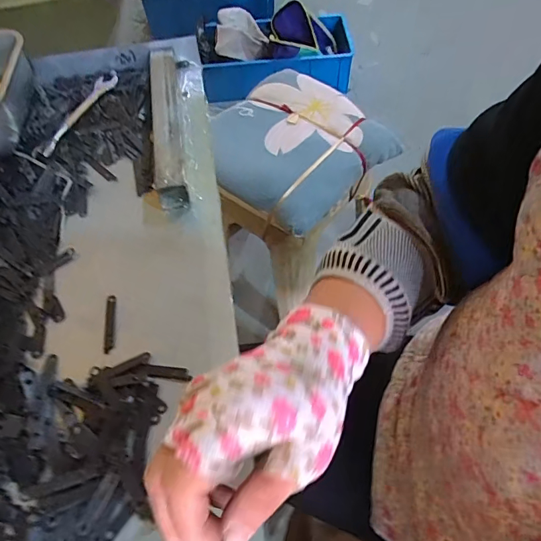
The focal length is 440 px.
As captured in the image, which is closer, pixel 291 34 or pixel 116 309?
pixel 116 309

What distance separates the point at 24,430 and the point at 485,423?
0.302 m

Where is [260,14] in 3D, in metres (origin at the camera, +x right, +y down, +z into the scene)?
(-0.045, -1.107, 1.925)

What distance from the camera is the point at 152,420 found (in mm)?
326

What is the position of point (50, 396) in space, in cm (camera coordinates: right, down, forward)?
(-16.5, 9.4, 33.4)

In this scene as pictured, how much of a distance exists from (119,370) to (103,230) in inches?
5.98

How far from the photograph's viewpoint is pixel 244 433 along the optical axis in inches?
7.90

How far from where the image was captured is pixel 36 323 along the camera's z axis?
0.374 metres

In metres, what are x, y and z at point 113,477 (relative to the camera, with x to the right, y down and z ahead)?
(-0.104, 0.137, 0.296)

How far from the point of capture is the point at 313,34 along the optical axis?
6.011 feet

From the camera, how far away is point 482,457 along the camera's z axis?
0.782 ft

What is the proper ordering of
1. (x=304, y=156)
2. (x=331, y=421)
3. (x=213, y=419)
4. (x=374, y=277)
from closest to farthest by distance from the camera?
(x=213, y=419) < (x=331, y=421) < (x=374, y=277) < (x=304, y=156)

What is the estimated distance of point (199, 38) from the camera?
1727 mm

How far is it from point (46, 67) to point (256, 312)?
0.888 meters

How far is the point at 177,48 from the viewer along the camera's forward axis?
1.830 feet

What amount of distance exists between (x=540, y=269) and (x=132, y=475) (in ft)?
0.901

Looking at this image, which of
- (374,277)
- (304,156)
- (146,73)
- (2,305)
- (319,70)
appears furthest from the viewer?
(319,70)

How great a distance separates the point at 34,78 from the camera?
0.543 m

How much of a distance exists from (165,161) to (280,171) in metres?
0.422

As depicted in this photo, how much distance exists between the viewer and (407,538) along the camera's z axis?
0.361 meters

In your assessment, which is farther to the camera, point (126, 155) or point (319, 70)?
point (319, 70)

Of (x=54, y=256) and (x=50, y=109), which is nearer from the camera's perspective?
(x=54, y=256)

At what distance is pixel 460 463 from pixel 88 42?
1720 millimetres
